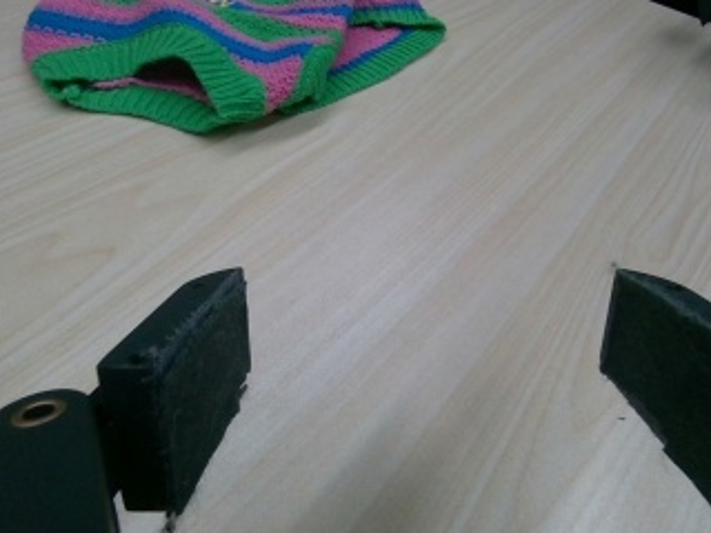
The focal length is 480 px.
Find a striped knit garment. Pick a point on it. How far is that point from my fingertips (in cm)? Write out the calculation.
Where the fingertips would meet: pixel (428, 294), depth: about 11.2 cm
Striped knit garment: pixel (189, 63), depth: about 21.9 cm
Ahead = object depth - fingertip depth = 21.9 - 11.2 = 10.7 cm
Right of the fingertips: about -9.9 cm
Down from the fingertips: about -10.0 cm
Straight-line distance = sqrt(ahead^2 + right^2 + down^2) = sqrt(10.7^2 + (-9.9)^2 + (-10.0)^2) = 17.7 cm
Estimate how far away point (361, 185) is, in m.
0.220
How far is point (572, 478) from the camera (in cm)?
14.6
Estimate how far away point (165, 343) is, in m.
0.066
